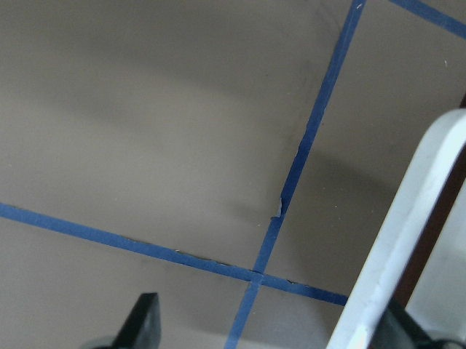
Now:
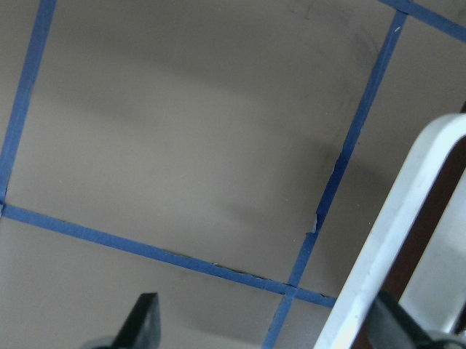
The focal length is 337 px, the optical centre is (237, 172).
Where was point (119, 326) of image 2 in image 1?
[77, 317]
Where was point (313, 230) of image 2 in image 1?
[278, 214]
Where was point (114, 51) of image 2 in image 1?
[63, 27]
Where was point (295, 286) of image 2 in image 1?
[261, 272]
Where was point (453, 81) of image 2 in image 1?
[418, 59]
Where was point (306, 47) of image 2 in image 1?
[266, 24]
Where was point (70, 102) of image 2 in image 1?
[17, 81]
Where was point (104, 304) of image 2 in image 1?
[61, 294]
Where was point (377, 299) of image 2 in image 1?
on the gripper
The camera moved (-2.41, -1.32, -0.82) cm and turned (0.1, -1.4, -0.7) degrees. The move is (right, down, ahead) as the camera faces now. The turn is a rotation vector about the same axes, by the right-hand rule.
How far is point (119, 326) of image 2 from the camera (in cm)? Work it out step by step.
In image 1: (77, 317)
Lens distortion: small
Corrected for the turn = (77, 317) rotated by (-0.1, 1.4, 0.7) degrees = (85, 314)
Parallax in x = 85 - 119 = -34 px
Pixels from centre = 85 - 237 = -152 px
Depth = (focal length · move right - pixels from centre · move ahead) / parallax = (337 · (-2.41) - (-152) · (-0.82)) / (-34) = (-812.17 - 124.64) / (-34) = -936.81 / (-34) = 27.6 cm
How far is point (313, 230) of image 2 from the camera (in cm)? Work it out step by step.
In image 1: (278, 214)
Lens distortion: small
Corrected for the turn = (278, 214) rotated by (-0.1, 1.4, 0.7) degrees = (286, 215)
Parallax in x = 286 - 313 = -27 px
Pixels from centre = 286 - 237 = 49 px
Depth = (focal length · move right - pixels from centre · move ahead) / parallax = (337 · (-2.41) - 49 · (-0.82)) / (-27) = (-812.17 - (-40.18)) / (-27) = -771.99 / (-27) = 28.6 cm
